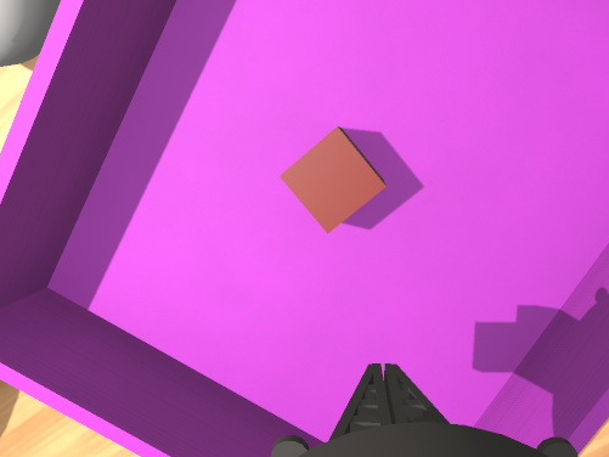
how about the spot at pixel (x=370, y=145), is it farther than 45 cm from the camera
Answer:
no
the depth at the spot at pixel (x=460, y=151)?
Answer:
20.8 cm
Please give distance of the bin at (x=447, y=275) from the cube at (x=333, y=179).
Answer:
7.6 cm
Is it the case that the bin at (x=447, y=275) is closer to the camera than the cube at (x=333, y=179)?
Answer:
no
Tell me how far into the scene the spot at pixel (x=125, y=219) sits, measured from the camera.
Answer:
23.5 cm
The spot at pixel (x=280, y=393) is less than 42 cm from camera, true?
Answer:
yes
